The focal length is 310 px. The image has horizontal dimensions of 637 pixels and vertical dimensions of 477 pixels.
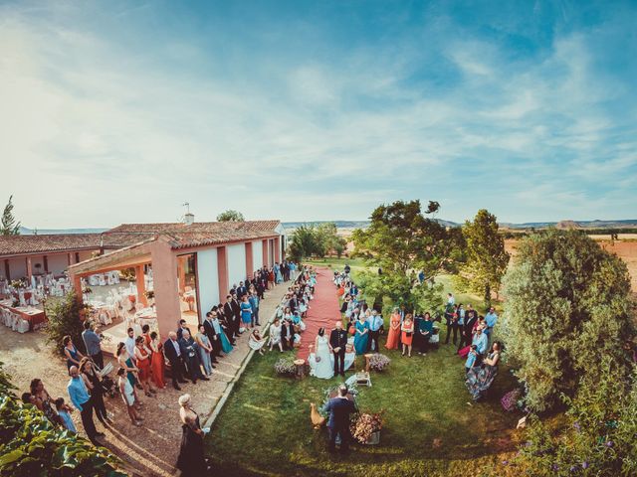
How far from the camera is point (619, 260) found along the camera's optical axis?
581 cm

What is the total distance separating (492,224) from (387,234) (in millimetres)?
5131

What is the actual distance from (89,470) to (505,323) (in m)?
7.53

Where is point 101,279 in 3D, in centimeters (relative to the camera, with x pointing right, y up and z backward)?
(-1513, -287, -2139)

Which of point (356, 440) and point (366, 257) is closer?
point (356, 440)

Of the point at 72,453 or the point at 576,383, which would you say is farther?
the point at 576,383

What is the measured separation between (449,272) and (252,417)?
10153 mm

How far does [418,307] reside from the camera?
1219cm

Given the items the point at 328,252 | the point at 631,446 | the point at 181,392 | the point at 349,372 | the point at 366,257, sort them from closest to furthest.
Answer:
the point at 631,446
the point at 181,392
the point at 349,372
the point at 366,257
the point at 328,252

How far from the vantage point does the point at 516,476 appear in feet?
17.8

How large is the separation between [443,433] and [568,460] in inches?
99.5

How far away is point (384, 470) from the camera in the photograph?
5715 millimetres

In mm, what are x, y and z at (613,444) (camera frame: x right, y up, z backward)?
(4099, -2869, -4270)

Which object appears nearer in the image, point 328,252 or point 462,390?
point 462,390

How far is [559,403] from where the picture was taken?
21.6ft

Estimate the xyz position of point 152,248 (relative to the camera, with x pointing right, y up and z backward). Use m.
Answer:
(-5.08, -0.32, -9.41)

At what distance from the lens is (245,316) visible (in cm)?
1234

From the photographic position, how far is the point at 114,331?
12.0 m

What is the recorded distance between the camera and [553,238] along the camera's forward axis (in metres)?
6.53

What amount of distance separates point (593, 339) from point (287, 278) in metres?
20.1

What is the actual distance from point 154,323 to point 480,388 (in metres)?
11.0

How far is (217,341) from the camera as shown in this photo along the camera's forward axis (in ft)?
32.2

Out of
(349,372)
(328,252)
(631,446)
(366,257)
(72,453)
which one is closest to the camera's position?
(72,453)
